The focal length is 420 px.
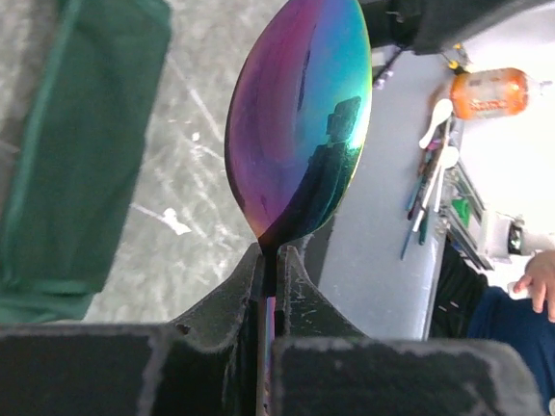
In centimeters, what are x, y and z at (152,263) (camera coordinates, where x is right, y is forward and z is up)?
(-10.9, 36.9, -4.8)

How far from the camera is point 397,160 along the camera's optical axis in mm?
733

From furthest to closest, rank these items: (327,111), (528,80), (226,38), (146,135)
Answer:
(528,80) > (226,38) > (146,135) > (327,111)

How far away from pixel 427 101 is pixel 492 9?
2.359 feet

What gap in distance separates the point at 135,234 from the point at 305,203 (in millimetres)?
281

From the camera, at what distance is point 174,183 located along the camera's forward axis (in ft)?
1.25

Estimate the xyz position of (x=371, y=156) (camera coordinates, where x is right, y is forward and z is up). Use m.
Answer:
(0.150, 0.657, 0.082)

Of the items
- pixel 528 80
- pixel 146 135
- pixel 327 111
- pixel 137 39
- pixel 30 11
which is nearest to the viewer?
pixel 327 111

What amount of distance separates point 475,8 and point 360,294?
535mm

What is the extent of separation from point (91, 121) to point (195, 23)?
153mm

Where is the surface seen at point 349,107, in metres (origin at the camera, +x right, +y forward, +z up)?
(0.017, 0.096, 0.023)

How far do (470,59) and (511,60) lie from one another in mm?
88

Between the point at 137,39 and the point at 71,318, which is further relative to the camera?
the point at 137,39

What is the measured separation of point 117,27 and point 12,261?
0.18 metres

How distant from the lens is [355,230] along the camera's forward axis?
626mm

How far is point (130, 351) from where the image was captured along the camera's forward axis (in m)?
0.03

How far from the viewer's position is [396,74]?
713mm

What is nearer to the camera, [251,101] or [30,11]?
[251,101]

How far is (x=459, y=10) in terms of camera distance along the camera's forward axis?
165mm

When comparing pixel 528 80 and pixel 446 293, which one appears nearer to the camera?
pixel 528 80

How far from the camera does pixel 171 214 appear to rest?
0.38 metres

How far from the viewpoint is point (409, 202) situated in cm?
77.5

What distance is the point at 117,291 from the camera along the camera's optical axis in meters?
0.34
